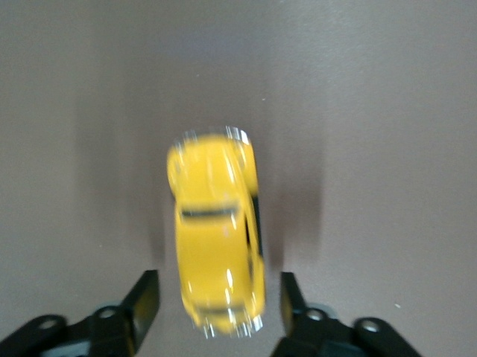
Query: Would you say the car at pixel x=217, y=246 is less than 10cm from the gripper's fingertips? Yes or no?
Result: Yes
